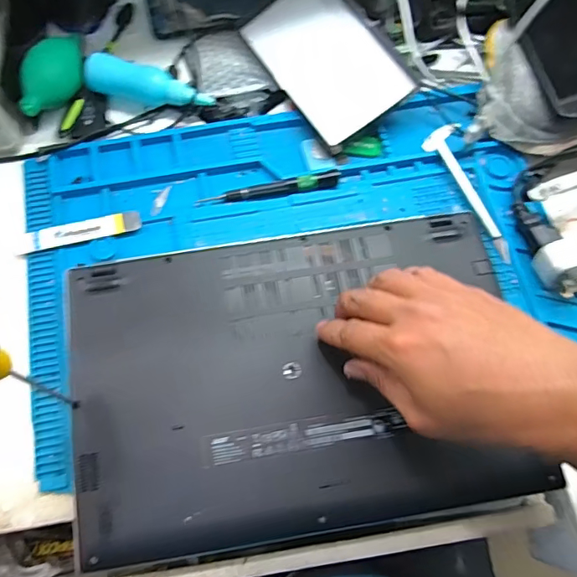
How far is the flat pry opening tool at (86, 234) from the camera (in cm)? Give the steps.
Edge pixels: (17, 245), (141, 220)
Actual span parallel to the image plane ≈ 11.6 cm
Span in the image = √((141 − 17)² + (245 − 220)²) = 126 px
Focal length ≈ 470 px
Depth = focal length × actual span ÷ span in the image = 470 × 11.6 ÷ 126 = 43.3 cm
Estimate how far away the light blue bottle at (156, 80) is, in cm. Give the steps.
Edge pixels: (83, 67), (215, 105)
Actual span parallel to the image plane ≈ 13.6 cm
Span in the image = √((215 − 83)² + (105 − 67)²) = 137 px
Depth = focal length × actual span ÷ span in the image = 470 × 13.6 ÷ 137 = 46.7 cm
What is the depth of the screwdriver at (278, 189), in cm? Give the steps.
Edge pixels: (200, 201), (339, 178)
Actual span parallel to the image plane ≈ 13.1 cm
Span in the image = √((339 − 200)² + (201 − 178)²) = 141 px
Depth = focal length × actual span ÷ span in the image = 470 × 13.1 ÷ 141 = 43.7 cm
